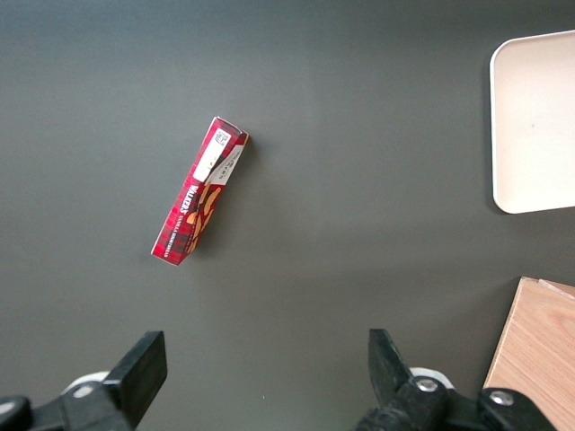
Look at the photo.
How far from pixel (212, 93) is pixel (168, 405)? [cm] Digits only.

54.7

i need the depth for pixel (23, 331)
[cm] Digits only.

59.5

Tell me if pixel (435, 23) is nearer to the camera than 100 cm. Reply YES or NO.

YES

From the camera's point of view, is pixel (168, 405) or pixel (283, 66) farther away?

pixel (168, 405)

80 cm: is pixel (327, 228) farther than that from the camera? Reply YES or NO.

NO

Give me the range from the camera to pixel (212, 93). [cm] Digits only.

53.4

